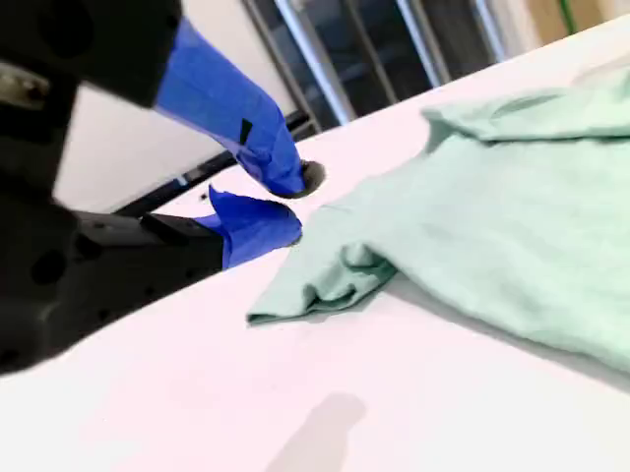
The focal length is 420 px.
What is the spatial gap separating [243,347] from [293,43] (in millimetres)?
1801

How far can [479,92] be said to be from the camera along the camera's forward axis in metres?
0.471

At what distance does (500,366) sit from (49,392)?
25.9 cm

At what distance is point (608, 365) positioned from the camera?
0.094 metres

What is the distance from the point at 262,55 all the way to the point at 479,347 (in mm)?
1100

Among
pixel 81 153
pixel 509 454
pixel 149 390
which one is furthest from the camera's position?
pixel 81 153

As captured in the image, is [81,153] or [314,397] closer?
[314,397]

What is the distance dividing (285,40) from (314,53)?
0.421 ft

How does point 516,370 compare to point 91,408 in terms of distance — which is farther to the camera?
point 91,408

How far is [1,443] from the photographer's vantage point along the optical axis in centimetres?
21.5

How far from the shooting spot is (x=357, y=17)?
5.366ft

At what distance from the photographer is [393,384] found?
12.1 cm

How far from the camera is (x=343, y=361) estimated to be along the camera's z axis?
0.464 feet

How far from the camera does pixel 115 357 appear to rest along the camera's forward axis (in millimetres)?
251

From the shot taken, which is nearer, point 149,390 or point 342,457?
point 342,457

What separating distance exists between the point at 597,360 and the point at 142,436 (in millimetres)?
153

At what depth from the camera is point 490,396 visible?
0.102 m

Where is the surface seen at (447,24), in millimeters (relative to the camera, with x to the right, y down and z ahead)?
(394, -803, 1543)

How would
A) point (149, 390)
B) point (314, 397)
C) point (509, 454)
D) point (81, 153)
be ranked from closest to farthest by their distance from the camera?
point (509, 454) → point (314, 397) → point (149, 390) → point (81, 153)

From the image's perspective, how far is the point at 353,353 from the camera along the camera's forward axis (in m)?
0.143

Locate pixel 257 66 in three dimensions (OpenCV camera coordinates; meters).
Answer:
(-0.198, -0.443, 1.065)

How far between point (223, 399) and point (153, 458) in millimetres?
28

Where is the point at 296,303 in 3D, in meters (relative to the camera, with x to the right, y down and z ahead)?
(-0.019, 0.039, 0.194)
